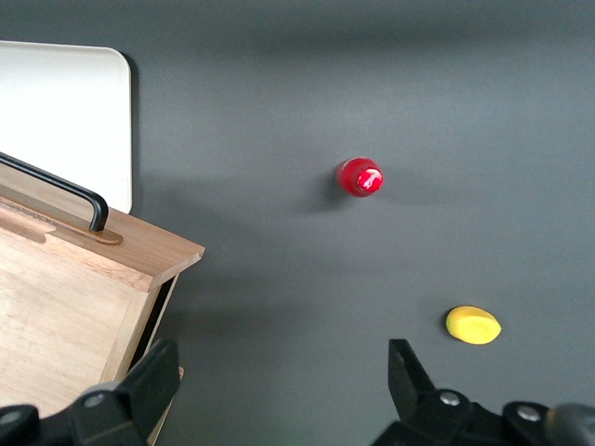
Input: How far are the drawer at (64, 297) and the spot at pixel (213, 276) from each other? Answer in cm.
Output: 24.2 cm.
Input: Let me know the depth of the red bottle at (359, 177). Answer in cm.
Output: 40.2 cm.
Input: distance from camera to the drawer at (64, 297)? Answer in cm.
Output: 39.1 cm.
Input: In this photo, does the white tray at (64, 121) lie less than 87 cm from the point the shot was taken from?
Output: Yes.
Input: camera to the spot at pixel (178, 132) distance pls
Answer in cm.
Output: 57.1 cm.
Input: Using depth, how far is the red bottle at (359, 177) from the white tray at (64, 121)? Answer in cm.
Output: 48.4 cm.
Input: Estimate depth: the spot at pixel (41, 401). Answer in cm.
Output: 40.8 cm.
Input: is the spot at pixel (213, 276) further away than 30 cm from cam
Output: Yes.
